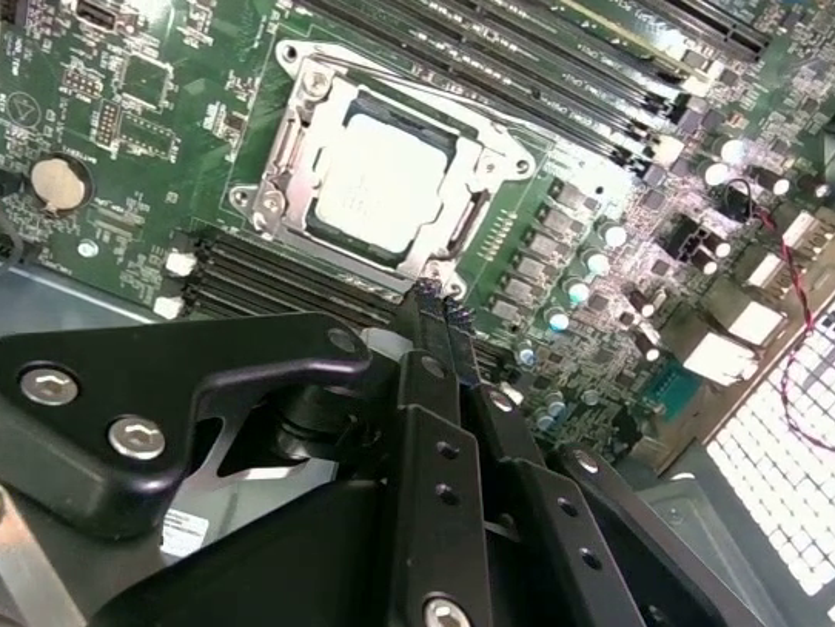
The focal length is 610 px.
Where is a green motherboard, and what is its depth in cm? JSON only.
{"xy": [609, 116], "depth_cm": 21.9}
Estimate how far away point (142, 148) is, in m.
0.23
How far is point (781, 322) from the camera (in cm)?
23.1
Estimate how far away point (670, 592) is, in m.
0.09
